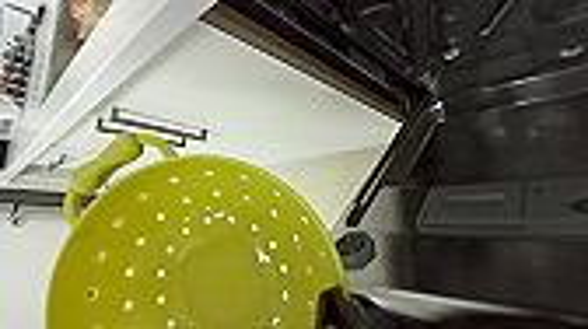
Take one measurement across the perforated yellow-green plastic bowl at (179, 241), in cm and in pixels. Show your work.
Physical size ≈ 12.7 cm
Edge pixels: (68, 241), (327, 241)
Apparent size = 327 − 68 = 259 px
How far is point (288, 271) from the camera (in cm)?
17.1
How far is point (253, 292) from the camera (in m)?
0.173
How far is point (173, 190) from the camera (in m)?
0.173
